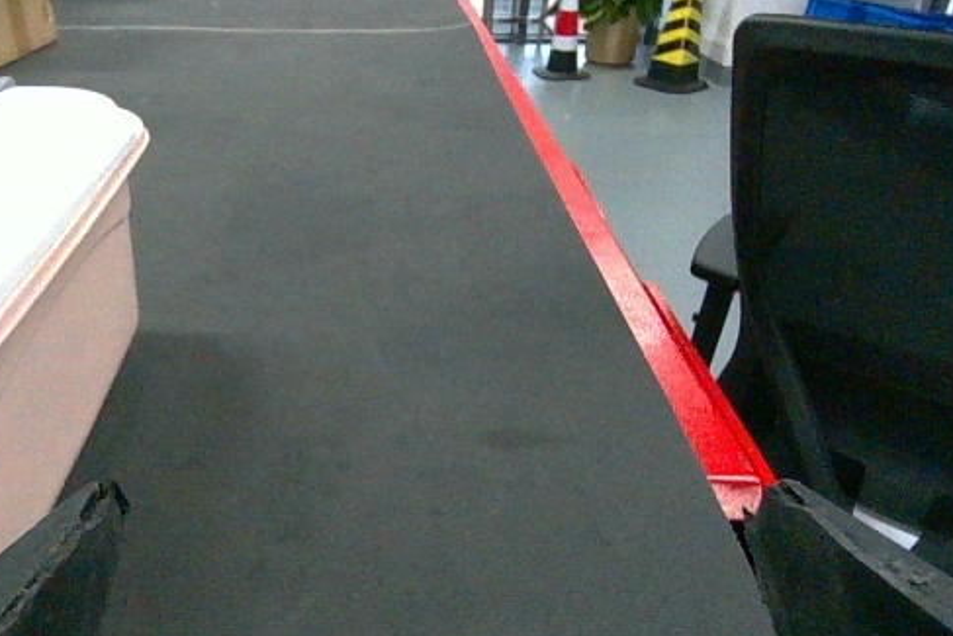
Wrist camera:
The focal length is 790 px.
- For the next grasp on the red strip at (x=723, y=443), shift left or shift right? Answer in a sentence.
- In this image, the red strip at (x=723, y=443) sits on the gripper's right.
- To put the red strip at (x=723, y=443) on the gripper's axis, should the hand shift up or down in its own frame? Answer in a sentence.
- In the gripper frame, pointing straight at the red strip at (x=723, y=443) requires the gripper to move down.
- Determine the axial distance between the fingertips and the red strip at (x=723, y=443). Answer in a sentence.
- Projected onto the approach axis, the distance from the fingertips to the red strip at (x=723, y=443) comes to 28.1 centimeters.
